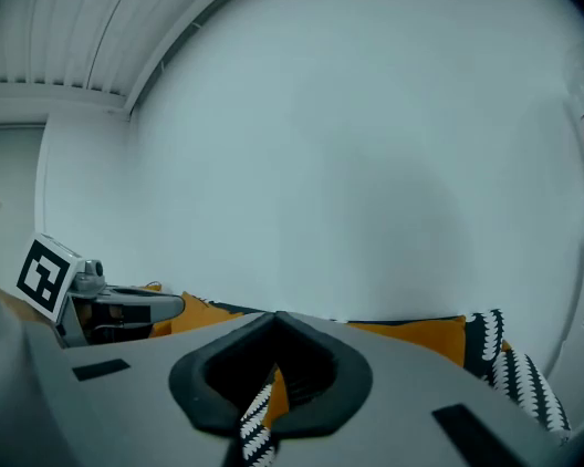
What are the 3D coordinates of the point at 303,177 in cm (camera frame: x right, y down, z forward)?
(3.9, -18.1, 52.5)

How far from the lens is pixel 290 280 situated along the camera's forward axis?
597 millimetres

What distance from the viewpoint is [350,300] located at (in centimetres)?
50.5

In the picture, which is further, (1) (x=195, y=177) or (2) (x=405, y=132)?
(1) (x=195, y=177)

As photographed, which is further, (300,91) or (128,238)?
(128,238)

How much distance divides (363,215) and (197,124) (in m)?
0.961

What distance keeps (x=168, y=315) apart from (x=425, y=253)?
21.74 inches

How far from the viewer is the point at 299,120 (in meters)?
0.501

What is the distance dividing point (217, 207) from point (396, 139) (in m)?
0.737

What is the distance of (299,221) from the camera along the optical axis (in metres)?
0.554

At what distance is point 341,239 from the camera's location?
0.498 meters

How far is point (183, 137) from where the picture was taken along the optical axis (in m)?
0.814

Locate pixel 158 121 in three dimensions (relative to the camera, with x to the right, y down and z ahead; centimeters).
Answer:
(-109.2, -93.3, 96.8)

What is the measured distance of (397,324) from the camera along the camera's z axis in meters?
0.435

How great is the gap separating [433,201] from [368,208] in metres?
0.175

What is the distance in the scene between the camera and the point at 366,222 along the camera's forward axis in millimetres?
457

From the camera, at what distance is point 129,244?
1237 mm

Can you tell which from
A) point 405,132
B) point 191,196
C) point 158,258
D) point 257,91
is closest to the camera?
point 405,132

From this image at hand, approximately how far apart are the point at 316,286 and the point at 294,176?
1.232ft

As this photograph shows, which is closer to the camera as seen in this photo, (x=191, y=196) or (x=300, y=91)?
(x=300, y=91)

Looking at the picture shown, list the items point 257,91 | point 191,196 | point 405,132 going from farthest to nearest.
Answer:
point 191,196 > point 257,91 > point 405,132

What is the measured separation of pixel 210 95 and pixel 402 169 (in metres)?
0.974

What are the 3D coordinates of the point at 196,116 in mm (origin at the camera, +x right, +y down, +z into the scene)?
(-540, -671, 744)
